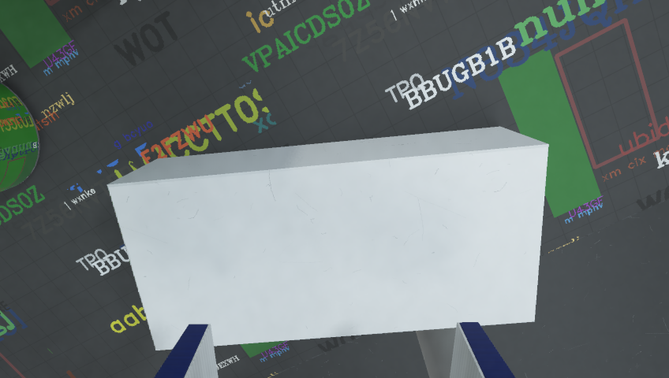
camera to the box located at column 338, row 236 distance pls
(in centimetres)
Its depth is about 13.7 cm.
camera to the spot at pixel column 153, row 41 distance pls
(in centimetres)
Its depth is about 15.6 cm.
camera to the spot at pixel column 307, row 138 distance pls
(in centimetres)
Its depth is about 16.8 cm.
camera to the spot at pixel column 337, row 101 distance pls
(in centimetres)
Its depth is about 16.3 cm.
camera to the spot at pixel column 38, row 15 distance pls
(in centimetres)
Its depth is about 15.3 cm.
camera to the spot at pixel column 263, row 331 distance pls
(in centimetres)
Its depth is about 15.0 cm.
